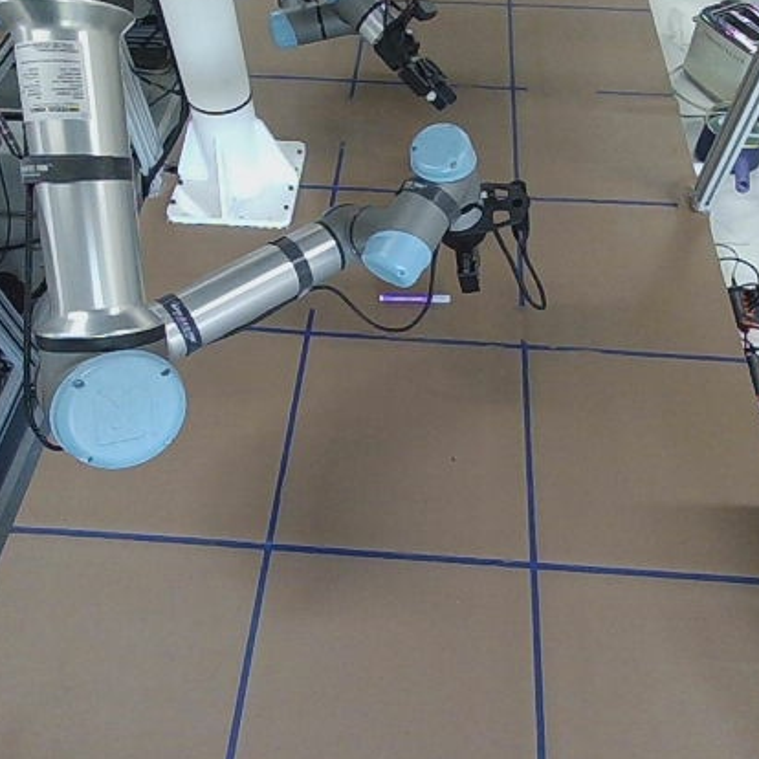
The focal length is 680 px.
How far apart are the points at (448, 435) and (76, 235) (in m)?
0.692
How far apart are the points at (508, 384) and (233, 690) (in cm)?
64.2
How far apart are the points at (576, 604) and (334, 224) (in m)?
0.637
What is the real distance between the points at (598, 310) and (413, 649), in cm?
70.8
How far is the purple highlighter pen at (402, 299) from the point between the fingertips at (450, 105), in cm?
40.6
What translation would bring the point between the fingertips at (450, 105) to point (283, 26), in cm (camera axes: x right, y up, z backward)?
-33.8, 17.4, -3.6
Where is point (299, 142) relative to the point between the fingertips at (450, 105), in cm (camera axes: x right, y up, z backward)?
-32.9, -0.6, -21.0
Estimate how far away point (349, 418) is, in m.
1.151
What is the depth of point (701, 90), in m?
1.853
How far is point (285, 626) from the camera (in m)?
0.957
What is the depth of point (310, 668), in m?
0.927
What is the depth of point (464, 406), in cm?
116.5
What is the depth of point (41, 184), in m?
0.590
